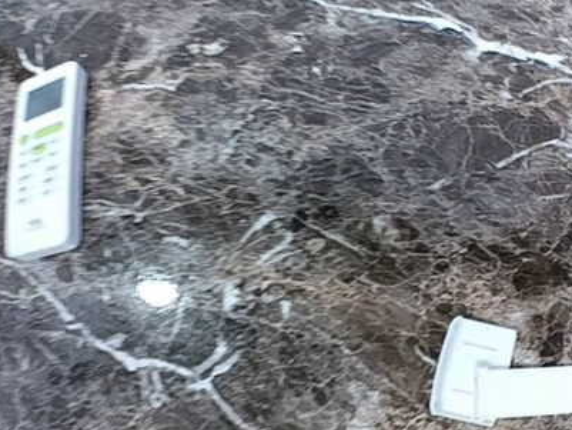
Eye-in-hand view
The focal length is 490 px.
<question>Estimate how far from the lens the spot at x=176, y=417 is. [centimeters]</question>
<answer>24.4 centimeters.</answer>
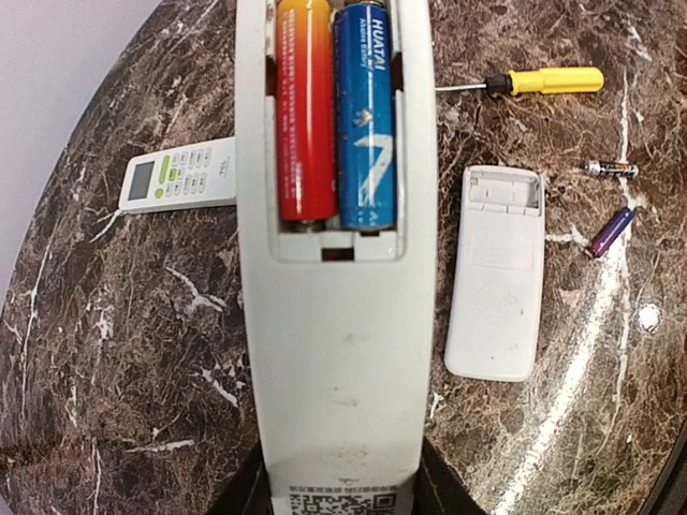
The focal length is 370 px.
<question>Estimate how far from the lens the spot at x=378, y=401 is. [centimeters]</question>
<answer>6.8 centimeters.</answer>
